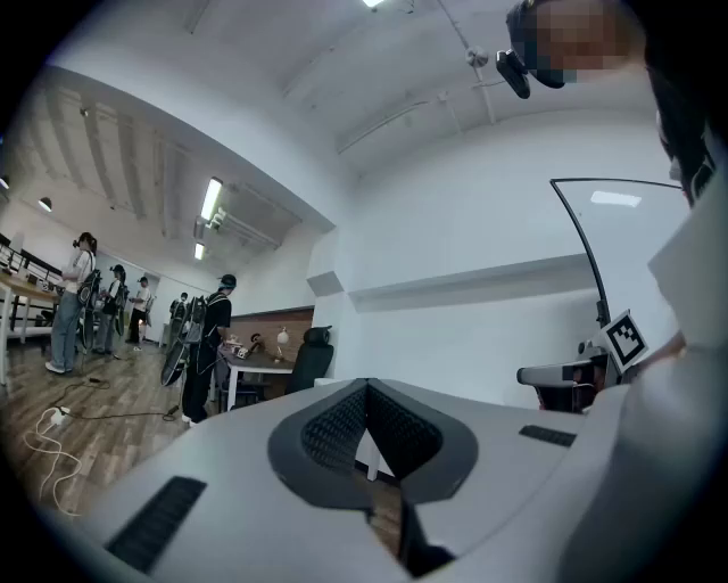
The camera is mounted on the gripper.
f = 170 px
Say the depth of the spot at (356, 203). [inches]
72.9 inches
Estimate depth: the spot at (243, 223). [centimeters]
264.3 centimeters
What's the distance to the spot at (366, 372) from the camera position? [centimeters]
129.5 centimeters
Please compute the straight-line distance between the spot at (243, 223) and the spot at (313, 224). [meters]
2.046 meters
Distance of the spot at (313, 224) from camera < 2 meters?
Yes
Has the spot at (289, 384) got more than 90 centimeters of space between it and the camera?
Yes
